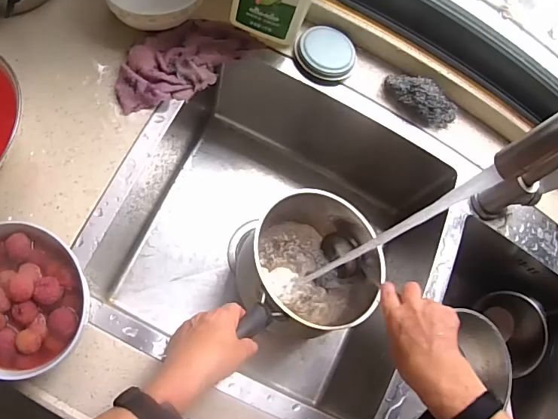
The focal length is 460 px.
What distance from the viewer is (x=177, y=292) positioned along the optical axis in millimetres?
650

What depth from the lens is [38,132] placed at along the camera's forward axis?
1.588ft

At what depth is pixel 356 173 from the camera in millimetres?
779

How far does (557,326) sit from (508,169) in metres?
0.548

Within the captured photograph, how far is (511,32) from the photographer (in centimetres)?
73.6

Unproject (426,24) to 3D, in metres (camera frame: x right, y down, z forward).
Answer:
(0.233, -0.275, 0.638)

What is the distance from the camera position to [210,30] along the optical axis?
58.1cm

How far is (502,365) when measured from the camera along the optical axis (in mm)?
670

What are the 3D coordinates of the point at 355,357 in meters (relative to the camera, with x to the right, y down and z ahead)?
(0.123, 0.223, 0.681)

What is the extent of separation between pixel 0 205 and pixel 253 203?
0.382 meters

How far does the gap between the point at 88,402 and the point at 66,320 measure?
0.100 metres

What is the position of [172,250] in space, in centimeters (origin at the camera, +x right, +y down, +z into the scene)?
(-15.6, 6.0, 66.4)

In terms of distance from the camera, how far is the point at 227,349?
15.80 inches

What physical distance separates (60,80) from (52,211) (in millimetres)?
174

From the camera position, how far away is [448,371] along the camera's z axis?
394 millimetres

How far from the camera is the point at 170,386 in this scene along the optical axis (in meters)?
0.350
